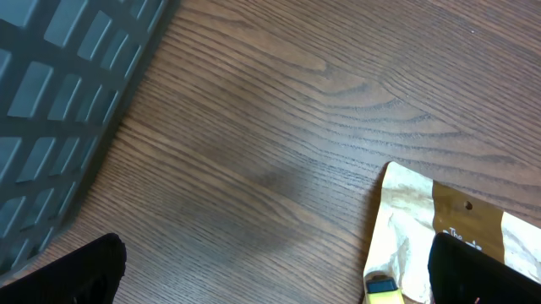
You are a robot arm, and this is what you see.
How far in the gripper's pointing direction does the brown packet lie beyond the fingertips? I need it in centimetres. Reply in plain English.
The fingertips would come level with the brown packet after a forward move of 10.8 cm.

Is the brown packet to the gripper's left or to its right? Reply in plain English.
To bring the tool in line with the brown packet, nudge it right.

